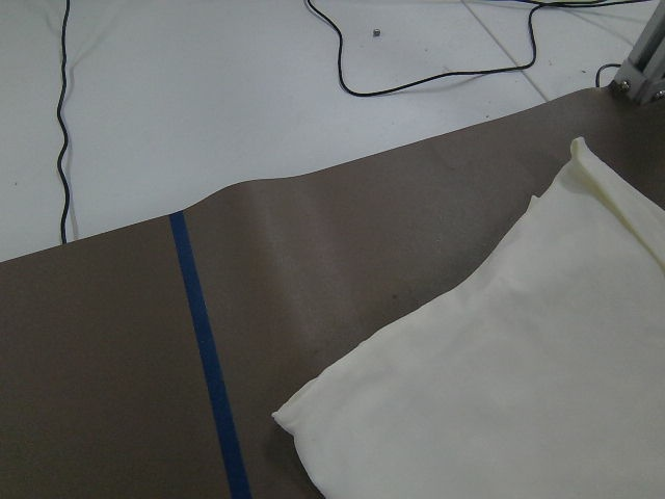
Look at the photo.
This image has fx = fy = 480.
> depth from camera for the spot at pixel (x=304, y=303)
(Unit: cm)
31.1
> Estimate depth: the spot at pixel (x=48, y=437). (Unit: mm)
272
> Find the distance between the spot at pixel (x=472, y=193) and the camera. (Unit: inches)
13.9
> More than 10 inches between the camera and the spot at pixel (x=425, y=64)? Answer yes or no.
yes
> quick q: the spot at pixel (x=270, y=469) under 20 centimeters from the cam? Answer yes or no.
no
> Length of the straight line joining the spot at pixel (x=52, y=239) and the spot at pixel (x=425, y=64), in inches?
18.1
